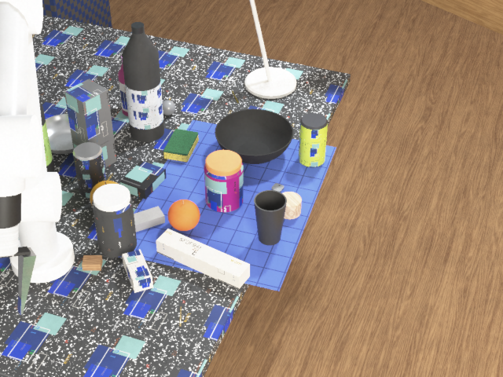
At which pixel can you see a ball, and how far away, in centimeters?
[168,107], 224.7 centimeters

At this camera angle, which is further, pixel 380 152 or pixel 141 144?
pixel 380 152

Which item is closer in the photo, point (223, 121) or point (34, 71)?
point (34, 71)

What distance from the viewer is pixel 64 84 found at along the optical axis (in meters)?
2.385

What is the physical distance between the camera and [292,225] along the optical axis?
6.379 ft

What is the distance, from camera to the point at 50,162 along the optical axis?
2.052 metres

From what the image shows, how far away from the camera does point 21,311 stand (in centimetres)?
148.1

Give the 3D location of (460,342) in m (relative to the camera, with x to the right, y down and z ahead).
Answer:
(0.636, 0.467, 2.610)

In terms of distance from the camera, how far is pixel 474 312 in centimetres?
270.2

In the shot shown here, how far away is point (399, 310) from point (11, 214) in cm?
161.0

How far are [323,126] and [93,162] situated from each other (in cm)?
54.3

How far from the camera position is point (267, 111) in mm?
2178

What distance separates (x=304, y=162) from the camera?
2.098 meters

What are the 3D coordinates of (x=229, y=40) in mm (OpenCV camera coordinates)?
(-104, -685, 3975)

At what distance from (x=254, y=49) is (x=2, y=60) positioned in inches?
100.03

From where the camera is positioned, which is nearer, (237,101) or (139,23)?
(139,23)

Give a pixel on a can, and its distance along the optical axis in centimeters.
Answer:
(89, 166), 194.8 centimeters

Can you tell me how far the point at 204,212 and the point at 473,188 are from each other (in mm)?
1509

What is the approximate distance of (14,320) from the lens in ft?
5.660
